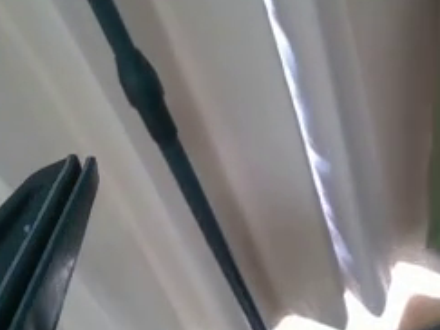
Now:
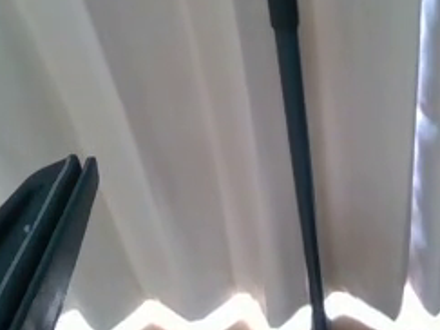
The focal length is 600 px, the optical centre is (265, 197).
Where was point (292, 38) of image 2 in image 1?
[174, 148]
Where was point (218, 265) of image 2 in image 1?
[167, 325]
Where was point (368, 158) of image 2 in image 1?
[278, 201]
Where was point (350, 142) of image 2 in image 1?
[257, 191]
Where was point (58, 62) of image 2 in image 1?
out of view
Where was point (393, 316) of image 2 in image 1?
[343, 327]
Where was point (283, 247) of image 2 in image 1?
[224, 299]
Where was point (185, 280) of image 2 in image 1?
out of view
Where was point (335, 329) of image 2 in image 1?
out of view
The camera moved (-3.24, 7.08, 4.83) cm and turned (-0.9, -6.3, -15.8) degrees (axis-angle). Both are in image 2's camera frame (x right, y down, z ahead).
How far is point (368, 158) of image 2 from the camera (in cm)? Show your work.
Match in image 1: (278, 201)
Lens distortion: small
Without the rotation = (278, 201) rotated by (0.9, 6.3, 15.8) degrees = (343, 204)
Disparity in y = 204 - 158 = 46 px
Pixels from centre = 204 - 197 = 7 px
Depth = (focal length * move down - pixels from centre * move ahead) / disparity = (600 * 7.08 - 7 * 4.83) / 46 = (4248 - 33.81) / 46 = 4214.19 / 46 = 91.6 cm
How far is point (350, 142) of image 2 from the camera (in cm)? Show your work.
Match in image 1: (257, 191)
Lens distortion: small
Without the rotation = (257, 191) rotated by (0.9, 6.3, 15.8) degrees = (326, 189)
Disparity in y = 189 - 142 = 47 px
Pixels from centre = 189 - 197 = -8 px
Depth = (focal length * move down - pixels from centre * move ahead) / disparity = (600 * 7.08 - (-8) * 4.83) / 47 = (4248 - (-38.64)) / 47 = 4286.64 / 47 = 91.2 cm
